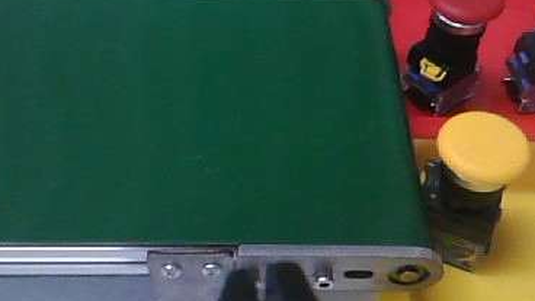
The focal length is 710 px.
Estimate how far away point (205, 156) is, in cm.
29.9
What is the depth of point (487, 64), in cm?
43.4
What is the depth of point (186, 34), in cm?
34.6
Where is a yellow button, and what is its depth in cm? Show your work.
Position in the image: (484, 147)
Opposite edges: (453, 118), (513, 178)
Size in pixels = sqrt((513 - 453)**2 + (178 - 118)**2) = 85 px
Actual size ~ 3.5 cm
Distance from the camera = focal length * actual size / size in pixels = 710 * 3.5 / 85 = 29.2 cm
